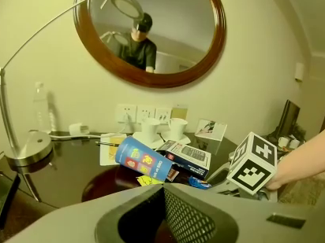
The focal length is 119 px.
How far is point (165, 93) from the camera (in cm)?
59.9
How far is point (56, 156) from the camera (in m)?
0.318
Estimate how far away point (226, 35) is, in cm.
60.4
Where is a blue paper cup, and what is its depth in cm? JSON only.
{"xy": [142, 158], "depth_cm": 31.3}
